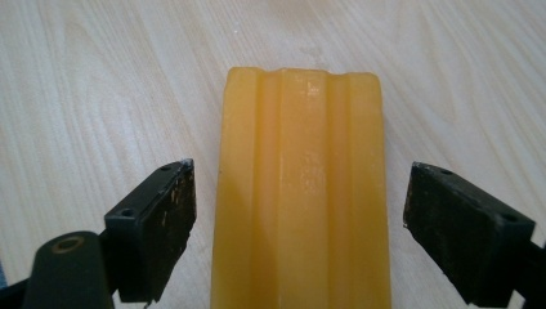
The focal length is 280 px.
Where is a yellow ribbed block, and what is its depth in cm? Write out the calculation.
Location: (300, 254)
Edge pixels: (218, 188), (384, 188)
Span in pixels = 384 - 218 = 166 px
Actual span ≈ 7.1 cm
Distance from the camera = focal length * actual span / span in pixels = 280 * 7.1 / 166 = 12.0 cm
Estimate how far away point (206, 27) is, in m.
0.161
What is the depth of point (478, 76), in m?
0.163
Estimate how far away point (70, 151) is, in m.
0.145
